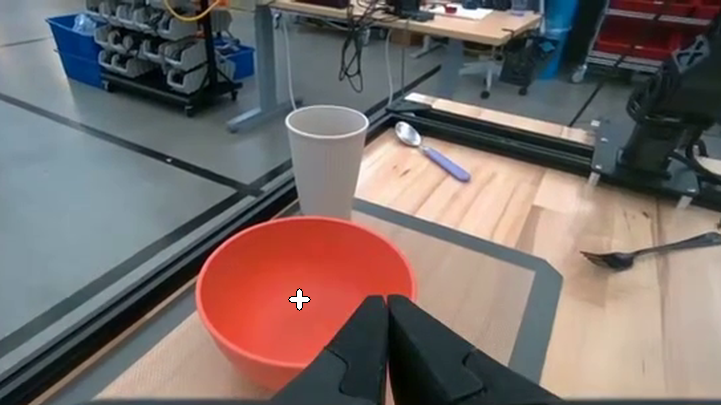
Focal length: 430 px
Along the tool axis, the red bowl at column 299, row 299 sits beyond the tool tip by 0.22 metres.
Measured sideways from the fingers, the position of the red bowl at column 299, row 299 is 0.05 metres left.
